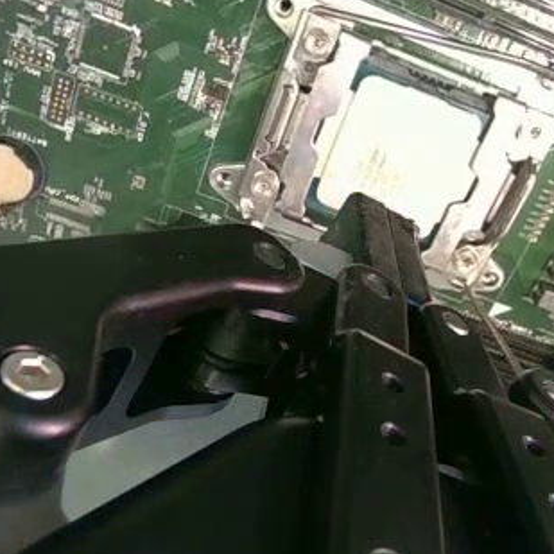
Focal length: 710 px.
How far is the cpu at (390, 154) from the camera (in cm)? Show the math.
Real span: about 4.5 cm
Endpoints: (336, 136), (472, 181)
Span in the image = sqrt((472 - 336)^2 + (181 - 136)^2) = 143 px
Depth = focal length * real span / span in the image = 710 * 4.5 / 143 = 22.3 cm
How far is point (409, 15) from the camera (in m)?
0.204
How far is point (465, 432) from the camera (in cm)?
10.0
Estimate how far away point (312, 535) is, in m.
0.069
